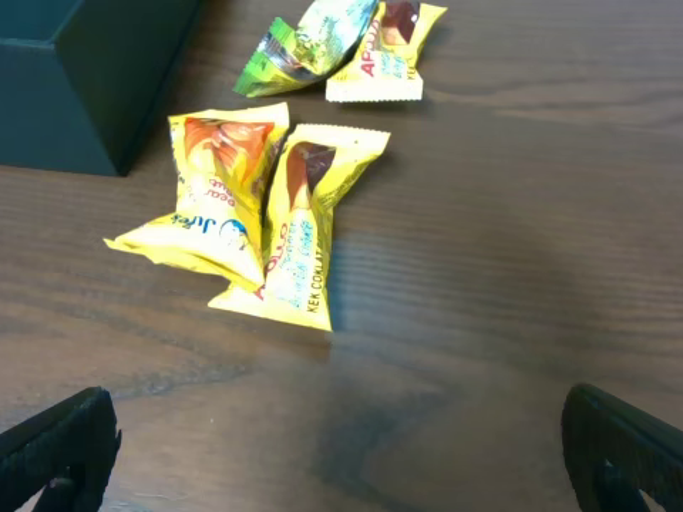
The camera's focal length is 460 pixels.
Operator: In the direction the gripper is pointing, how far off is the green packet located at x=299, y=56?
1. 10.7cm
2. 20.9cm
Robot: 2.
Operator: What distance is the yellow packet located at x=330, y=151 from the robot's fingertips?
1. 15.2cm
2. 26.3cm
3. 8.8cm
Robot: 1.
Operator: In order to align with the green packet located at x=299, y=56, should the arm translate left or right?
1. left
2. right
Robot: 1.
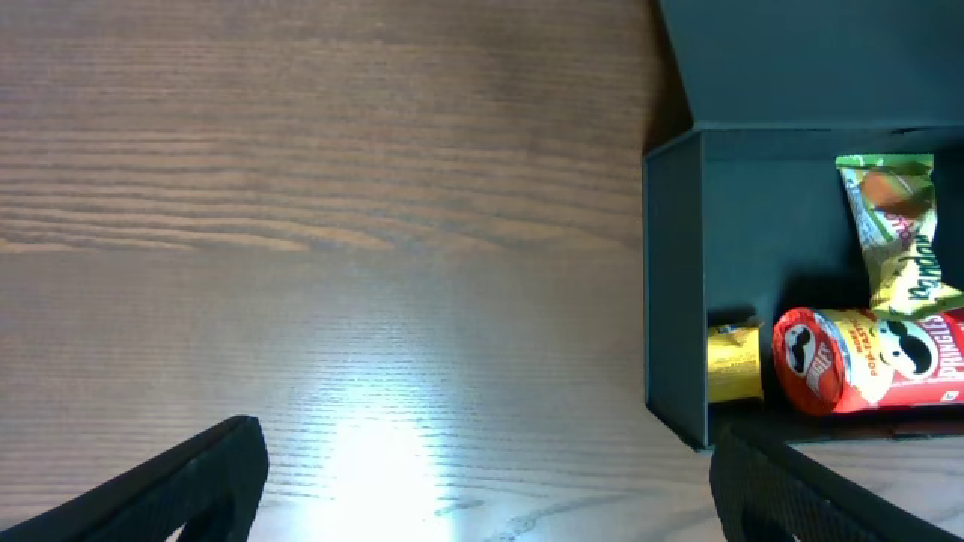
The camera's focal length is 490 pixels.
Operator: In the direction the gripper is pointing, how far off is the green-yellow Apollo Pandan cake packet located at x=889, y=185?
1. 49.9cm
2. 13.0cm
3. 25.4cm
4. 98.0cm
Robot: 3.
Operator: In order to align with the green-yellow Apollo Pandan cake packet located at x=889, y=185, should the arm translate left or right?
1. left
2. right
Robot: 2.
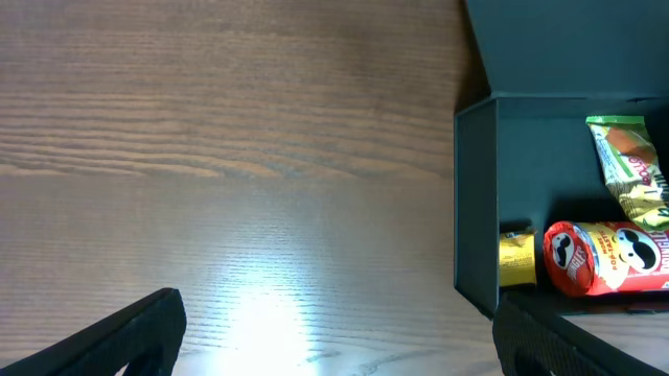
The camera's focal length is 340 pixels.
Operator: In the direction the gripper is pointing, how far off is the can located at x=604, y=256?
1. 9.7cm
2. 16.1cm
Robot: 2.
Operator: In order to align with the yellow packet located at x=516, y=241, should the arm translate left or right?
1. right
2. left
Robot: 1.
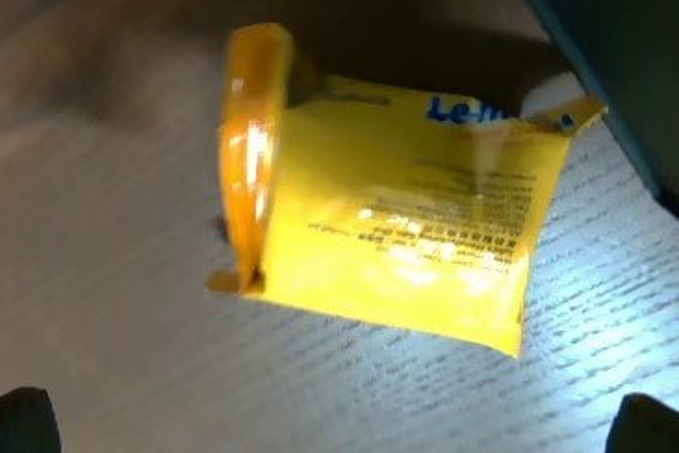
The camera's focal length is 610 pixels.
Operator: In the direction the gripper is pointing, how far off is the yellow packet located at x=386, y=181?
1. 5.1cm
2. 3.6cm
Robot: 2.
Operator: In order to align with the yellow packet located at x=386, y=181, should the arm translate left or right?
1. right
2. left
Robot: 1.
